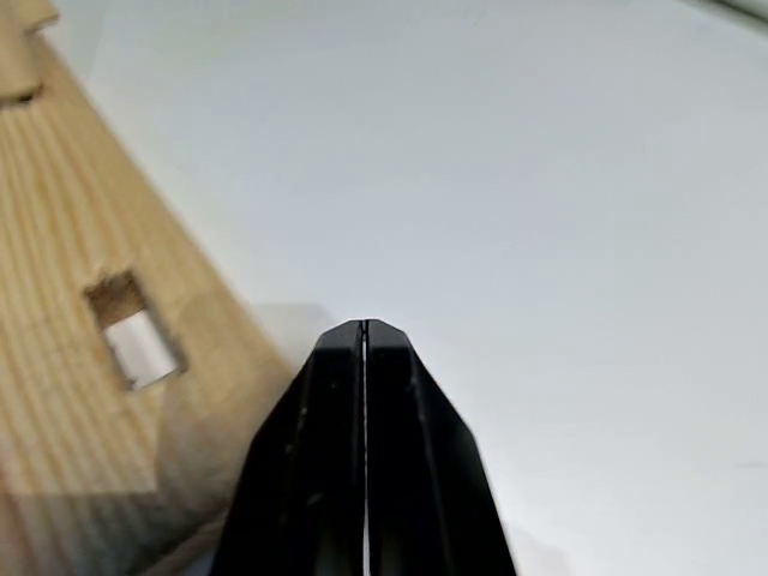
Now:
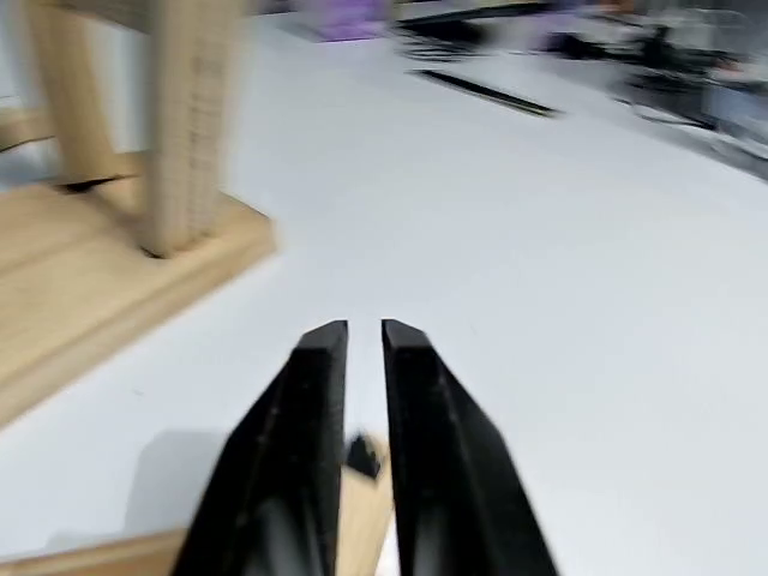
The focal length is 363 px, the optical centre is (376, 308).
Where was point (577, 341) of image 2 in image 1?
out of view
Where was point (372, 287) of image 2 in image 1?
[507, 332]
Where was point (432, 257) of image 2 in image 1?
[621, 275]
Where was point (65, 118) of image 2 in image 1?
out of view
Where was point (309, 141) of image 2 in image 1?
[410, 31]
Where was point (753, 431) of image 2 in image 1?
out of view
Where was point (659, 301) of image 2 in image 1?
out of view
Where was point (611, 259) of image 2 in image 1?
out of view
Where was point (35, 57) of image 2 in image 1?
out of view
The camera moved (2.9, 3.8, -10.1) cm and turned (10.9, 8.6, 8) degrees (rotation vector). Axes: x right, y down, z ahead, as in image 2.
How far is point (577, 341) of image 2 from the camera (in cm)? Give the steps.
Match in image 1: out of view, so can't triangulate
Depth ≈ 20.6 cm
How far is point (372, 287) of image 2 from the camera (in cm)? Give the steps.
Match in image 1: (507, 332)
Lens distortion: small
With the camera's turn undone = (507, 332) rotated by (-10.9, -8.6, -8) degrees = (458, 386)
Shift in y = 386 − 287 = 99 px
Pixels from centre = 386 − 308 = 78 px
Depth = (focal length × move down − pixels from centre × move ahead) ÷ shift = (363 × 3.8 − 78 × (-10.1)) ÷ 99 = (1379.4 − (-787.8)) ÷ 99 = 2167.2 ÷ 99 = 21.9 cm
